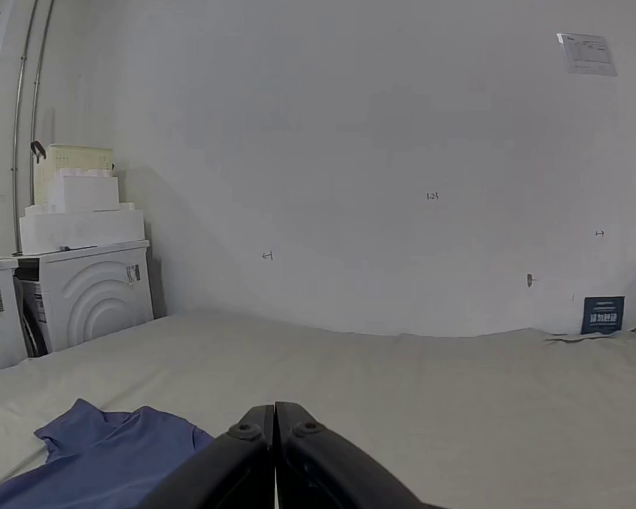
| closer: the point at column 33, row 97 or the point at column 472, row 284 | the point at column 472, row 284 |
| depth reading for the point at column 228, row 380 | 76.0 centimeters |
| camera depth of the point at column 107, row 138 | 165.5 centimeters |
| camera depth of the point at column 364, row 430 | 55.7 centimeters |
